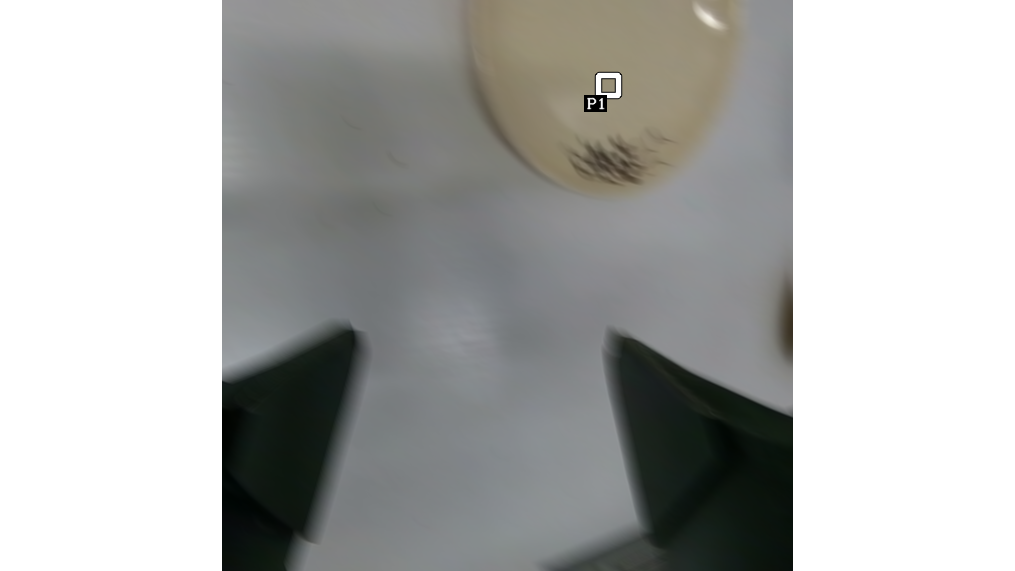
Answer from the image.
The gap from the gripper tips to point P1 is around 16.5 centimeters.
